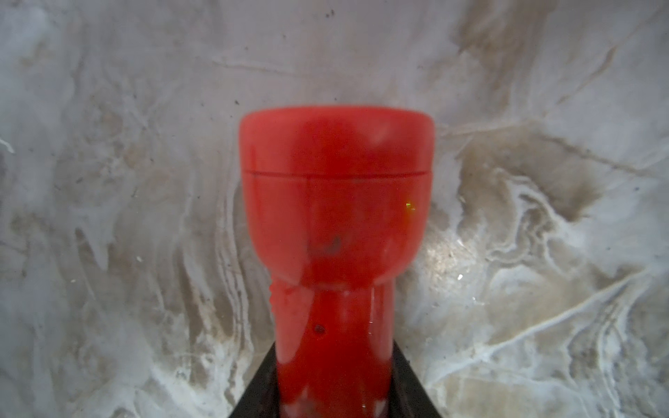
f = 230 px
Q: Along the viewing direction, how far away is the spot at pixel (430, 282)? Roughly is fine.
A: approximately 9 centimetres
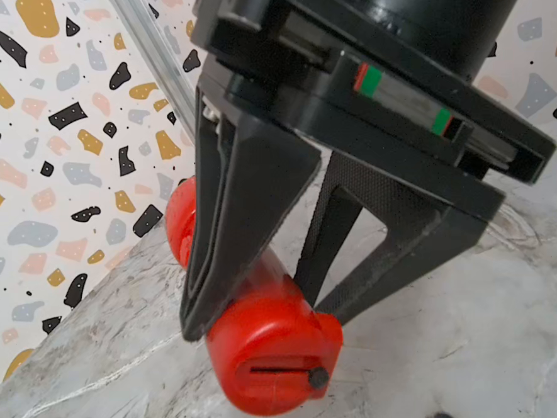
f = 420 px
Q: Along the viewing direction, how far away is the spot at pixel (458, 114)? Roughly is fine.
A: approximately 11 centimetres
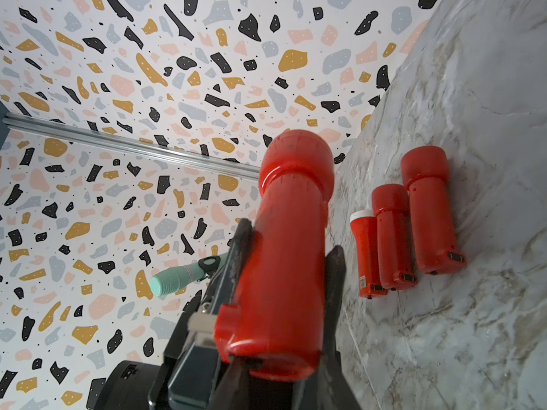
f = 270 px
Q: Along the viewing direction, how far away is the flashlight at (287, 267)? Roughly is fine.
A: approximately 10 centimetres
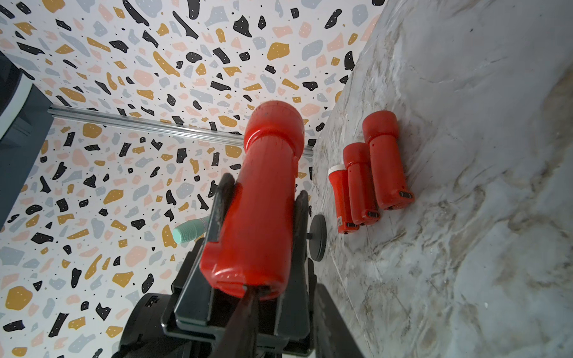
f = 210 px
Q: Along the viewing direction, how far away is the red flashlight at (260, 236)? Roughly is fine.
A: approximately 9 centimetres
